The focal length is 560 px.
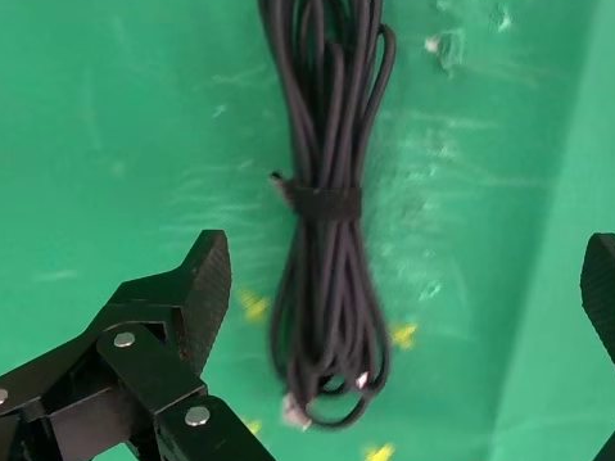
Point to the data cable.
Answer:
(325, 182)

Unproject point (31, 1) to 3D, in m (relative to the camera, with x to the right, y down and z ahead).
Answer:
(-0.106, -0.089, 0.227)

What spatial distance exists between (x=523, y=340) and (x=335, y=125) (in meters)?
0.119

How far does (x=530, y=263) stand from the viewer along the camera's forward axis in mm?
218

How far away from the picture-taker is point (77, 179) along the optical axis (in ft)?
0.794

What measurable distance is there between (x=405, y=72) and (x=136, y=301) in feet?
0.438

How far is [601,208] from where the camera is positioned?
0.207 metres

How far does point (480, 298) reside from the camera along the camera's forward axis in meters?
0.225

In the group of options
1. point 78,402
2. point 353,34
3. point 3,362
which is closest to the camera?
point 78,402

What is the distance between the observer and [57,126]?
0.238m

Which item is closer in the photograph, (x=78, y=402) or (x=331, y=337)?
(x=78, y=402)

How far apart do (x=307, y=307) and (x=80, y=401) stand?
131 millimetres

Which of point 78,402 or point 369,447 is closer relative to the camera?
point 78,402

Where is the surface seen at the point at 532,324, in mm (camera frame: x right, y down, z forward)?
(94, 39, 224)

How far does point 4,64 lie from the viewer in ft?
0.771

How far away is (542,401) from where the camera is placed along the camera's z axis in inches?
9.15

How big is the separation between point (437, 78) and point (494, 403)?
140 millimetres

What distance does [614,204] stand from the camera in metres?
0.206
